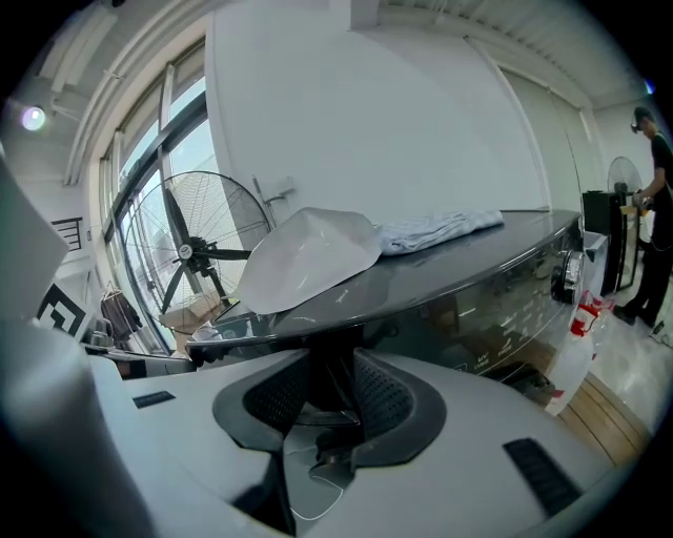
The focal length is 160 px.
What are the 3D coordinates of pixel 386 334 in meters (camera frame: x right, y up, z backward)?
(0.035, -0.043, -0.098)

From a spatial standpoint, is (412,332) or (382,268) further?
(382,268)

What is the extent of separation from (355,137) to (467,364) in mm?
960

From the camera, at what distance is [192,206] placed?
2.025 feet

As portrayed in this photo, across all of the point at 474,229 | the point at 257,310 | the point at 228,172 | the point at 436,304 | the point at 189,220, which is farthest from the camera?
the point at 228,172

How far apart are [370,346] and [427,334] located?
1.60 inches

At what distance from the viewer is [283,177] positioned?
0.749 meters

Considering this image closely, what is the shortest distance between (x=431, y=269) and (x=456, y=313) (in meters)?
0.051

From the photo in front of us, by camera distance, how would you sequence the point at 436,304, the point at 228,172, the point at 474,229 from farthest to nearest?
the point at 228,172
the point at 474,229
the point at 436,304

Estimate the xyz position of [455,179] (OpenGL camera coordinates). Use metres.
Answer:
(0.683, 0.508, -0.689)

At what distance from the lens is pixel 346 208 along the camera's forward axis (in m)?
0.778

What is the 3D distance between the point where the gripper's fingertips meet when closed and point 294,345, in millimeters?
21

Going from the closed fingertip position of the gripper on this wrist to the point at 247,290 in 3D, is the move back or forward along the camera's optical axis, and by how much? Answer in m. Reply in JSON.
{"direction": "forward", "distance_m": 0.021}

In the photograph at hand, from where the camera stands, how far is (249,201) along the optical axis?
664mm

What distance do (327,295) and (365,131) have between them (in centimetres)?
92.1

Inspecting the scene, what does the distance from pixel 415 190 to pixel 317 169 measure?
1.726ft

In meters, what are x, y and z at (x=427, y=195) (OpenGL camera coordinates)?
(0.497, 0.393, -0.730)

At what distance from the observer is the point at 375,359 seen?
8.0 cm

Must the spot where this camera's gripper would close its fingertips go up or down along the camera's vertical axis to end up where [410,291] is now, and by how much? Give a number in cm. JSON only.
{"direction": "up", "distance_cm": 3.8}

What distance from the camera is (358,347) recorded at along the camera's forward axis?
10.3 centimetres

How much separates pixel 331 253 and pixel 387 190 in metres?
0.743

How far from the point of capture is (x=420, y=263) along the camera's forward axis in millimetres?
145

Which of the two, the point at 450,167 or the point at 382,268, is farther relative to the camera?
the point at 450,167

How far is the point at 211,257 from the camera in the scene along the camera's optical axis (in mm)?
615

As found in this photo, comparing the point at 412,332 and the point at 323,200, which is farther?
the point at 323,200

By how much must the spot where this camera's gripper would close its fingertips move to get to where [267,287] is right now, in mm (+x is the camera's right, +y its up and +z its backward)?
(-53, 37, -30)

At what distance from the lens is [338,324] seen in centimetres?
10.6
